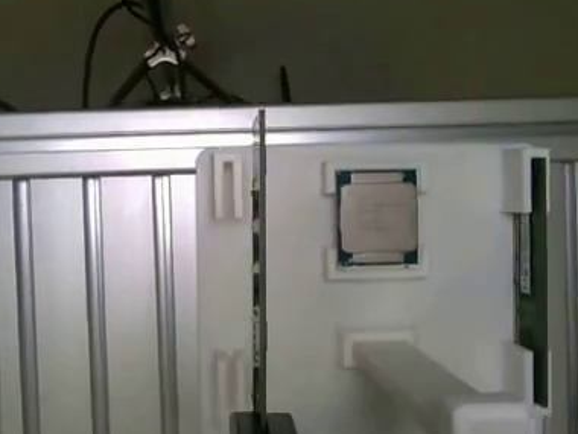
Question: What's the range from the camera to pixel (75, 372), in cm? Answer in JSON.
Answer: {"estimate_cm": 33.0}

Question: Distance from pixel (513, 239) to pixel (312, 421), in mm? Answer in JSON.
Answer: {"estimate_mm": 154}

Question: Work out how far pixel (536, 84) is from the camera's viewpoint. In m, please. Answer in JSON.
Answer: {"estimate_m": 1.296}

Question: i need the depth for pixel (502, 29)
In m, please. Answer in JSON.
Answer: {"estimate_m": 1.288}

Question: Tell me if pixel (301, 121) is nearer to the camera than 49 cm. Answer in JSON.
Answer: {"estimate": true}

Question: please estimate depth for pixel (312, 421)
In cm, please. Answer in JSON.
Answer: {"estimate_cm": 34.3}

